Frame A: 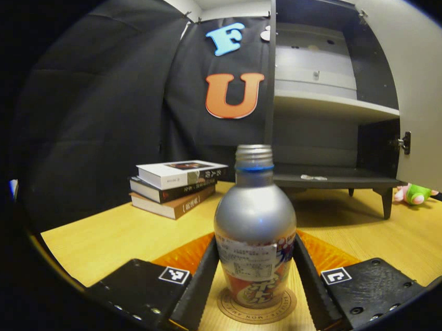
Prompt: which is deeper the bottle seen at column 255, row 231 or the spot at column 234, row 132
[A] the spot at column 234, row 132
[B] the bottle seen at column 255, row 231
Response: A

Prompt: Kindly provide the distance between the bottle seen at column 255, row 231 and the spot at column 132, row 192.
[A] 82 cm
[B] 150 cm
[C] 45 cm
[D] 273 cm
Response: C

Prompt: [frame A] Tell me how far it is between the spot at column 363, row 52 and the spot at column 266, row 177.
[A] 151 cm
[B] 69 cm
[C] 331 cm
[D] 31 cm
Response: B

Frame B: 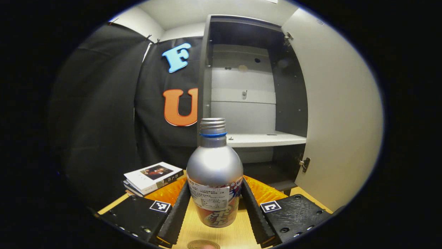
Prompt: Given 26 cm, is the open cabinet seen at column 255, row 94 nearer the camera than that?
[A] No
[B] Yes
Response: A

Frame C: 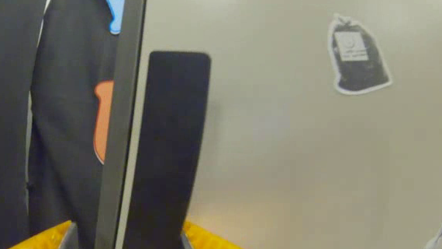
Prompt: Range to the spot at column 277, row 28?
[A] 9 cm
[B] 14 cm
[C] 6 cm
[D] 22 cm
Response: B

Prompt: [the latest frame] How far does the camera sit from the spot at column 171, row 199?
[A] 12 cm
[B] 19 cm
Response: A

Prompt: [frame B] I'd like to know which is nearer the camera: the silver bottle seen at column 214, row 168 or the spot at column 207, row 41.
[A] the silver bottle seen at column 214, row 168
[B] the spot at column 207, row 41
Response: A

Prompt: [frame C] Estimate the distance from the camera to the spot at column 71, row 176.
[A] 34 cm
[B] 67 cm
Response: B

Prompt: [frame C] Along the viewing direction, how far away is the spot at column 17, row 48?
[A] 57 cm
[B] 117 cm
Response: A

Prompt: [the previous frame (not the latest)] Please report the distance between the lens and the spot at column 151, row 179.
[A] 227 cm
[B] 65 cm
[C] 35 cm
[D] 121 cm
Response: C

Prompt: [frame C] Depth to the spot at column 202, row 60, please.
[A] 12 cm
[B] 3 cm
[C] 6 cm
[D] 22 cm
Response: A

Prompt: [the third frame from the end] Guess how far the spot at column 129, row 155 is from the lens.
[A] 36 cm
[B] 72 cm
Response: B

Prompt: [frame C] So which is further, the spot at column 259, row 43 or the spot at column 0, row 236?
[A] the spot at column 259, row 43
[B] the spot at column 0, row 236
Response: B

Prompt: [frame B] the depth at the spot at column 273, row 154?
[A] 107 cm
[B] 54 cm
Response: B

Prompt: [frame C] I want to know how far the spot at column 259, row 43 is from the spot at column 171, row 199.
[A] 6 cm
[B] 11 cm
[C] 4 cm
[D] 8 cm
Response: B

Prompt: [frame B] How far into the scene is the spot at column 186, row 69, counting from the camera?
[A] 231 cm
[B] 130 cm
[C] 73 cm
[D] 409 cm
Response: C

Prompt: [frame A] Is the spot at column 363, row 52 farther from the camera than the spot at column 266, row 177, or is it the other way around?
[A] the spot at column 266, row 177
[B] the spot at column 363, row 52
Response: B

